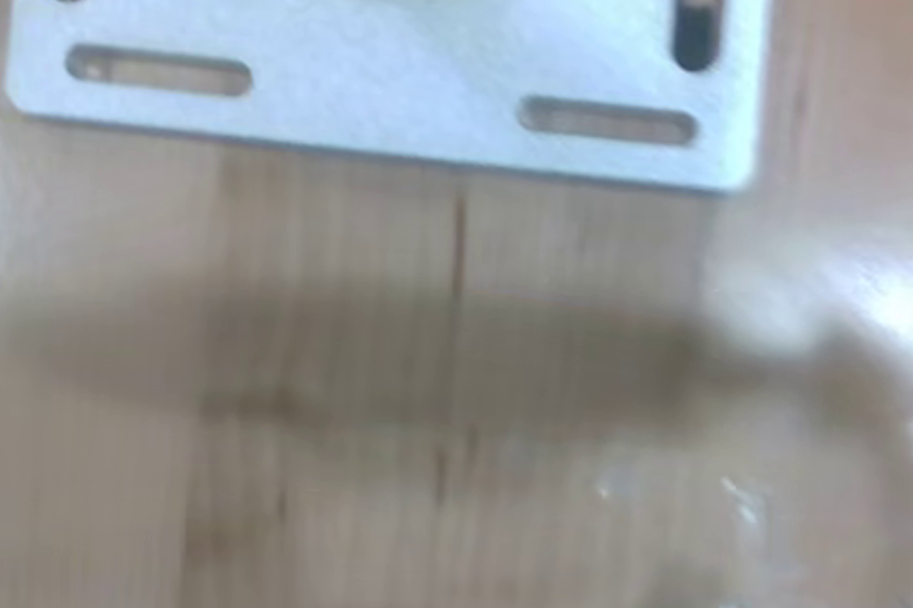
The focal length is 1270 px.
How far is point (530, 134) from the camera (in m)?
0.216
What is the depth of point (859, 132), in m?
0.222
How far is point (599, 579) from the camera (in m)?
0.225
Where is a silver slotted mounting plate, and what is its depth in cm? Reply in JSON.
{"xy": [401, 78], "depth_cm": 21.5}
